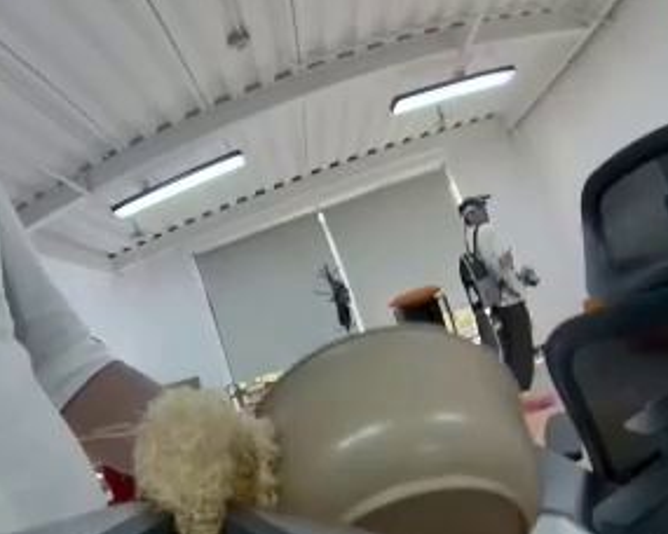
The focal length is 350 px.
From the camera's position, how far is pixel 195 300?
3.933 meters

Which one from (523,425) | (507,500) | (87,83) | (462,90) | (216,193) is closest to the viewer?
(507,500)

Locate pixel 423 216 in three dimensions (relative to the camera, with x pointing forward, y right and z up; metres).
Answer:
(4.510, 1.076, 0.607)

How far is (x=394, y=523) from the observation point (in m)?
0.072

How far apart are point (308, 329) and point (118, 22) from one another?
11.313ft

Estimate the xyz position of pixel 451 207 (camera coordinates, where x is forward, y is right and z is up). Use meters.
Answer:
(4.529, 1.426, 0.727)

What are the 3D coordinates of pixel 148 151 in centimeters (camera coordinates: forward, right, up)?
(242.1, -133.8, 94.2)

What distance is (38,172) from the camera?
2057 millimetres

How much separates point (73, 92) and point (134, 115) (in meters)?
0.508

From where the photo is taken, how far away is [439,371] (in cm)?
9.8

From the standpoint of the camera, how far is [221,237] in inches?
163.00

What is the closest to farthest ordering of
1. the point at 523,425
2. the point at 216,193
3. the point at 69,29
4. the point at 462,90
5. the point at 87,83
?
the point at 523,425 < the point at 69,29 < the point at 87,83 < the point at 462,90 < the point at 216,193

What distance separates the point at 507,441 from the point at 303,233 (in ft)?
13.995

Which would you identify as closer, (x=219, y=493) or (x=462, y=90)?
(x=219, y=493)

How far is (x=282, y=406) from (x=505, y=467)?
0.065 m

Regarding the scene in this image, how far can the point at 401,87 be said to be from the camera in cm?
331.4

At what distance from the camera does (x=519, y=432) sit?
3.67 inches

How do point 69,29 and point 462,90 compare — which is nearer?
point 69,29

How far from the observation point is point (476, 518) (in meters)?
0.075

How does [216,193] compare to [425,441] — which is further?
[216,193]

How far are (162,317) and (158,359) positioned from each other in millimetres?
534

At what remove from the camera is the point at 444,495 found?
0.240 ft

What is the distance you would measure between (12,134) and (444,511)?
2.720 meters
